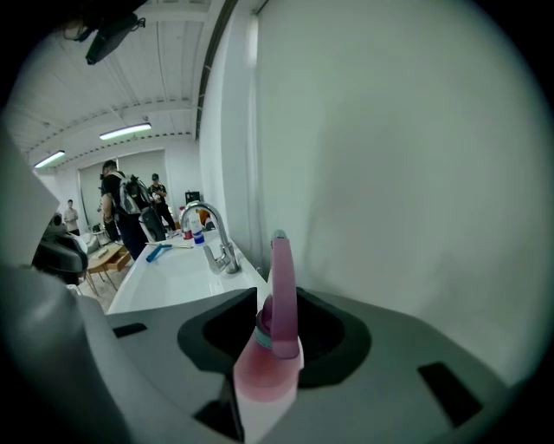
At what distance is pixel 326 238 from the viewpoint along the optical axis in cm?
37.1

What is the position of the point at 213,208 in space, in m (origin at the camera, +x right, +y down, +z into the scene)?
(-0.190, -0.044, 0.371)

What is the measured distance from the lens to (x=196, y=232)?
66.2 cm

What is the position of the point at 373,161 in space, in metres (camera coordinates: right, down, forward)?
(0.203, -0.129, 0.222)

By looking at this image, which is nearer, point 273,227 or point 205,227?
point 273,227

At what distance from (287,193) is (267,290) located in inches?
13.44

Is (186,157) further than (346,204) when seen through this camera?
Yes

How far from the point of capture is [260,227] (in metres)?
0.743

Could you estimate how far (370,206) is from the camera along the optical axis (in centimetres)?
24.8

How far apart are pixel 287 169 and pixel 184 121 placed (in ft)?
12.621

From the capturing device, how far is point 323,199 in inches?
14.12

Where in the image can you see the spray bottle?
(270, 352)

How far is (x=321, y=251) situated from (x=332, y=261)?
4.8cm

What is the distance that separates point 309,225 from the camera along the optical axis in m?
0.425

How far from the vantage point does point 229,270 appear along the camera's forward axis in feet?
1.376

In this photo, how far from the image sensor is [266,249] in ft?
2.433

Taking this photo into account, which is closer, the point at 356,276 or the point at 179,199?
the point at 356,276

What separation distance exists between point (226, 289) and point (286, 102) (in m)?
0.676
